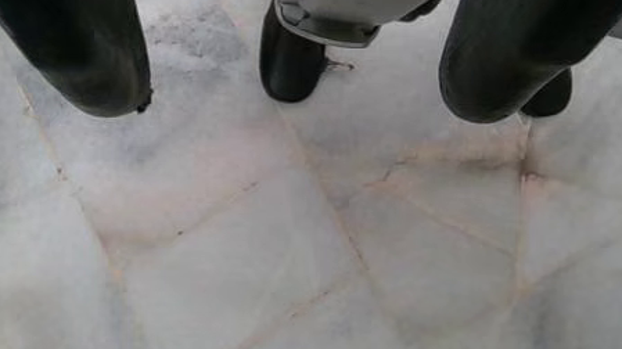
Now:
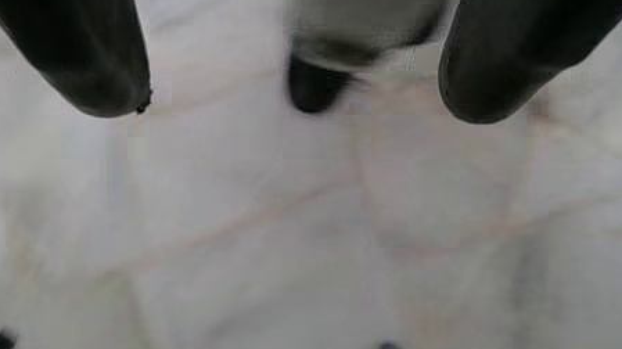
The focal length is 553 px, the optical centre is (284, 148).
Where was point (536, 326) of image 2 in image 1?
out of view
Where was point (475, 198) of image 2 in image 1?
[481, 268]
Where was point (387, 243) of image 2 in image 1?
[403, 330]
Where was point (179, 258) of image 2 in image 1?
out of view
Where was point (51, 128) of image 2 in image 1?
[44, 280]
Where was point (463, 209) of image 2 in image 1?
[471, 281]
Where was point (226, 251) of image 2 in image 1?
out of view
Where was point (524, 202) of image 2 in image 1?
[529, 262]
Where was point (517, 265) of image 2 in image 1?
[535, 326]
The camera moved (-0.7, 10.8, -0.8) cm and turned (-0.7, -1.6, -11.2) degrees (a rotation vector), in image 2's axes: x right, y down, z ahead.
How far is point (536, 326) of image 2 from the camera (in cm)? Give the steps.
Same point in image 1: out of view, so can't triangulate
Depth by eye ≈ 59.1 cm
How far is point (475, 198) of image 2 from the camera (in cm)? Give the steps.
Same point in image 1: (481, 268)
Lens distortion: small
Corrected for the turn = (481, 268) rotated by (0.7, 1.6, 11.2) degrees = (471, 300)
Shift in y = 300 − 198 = 102 px
Pixels from centre = 300 − 148 = 152 px
Depth = (focal length × move down − pixels from centre × move ahead) / shift = (553 × 10.8 − 152 × (-0.8)) / 102 = (5972.4 − (-121.6)) / 102 = 6094 / 102 = 59.7 cm
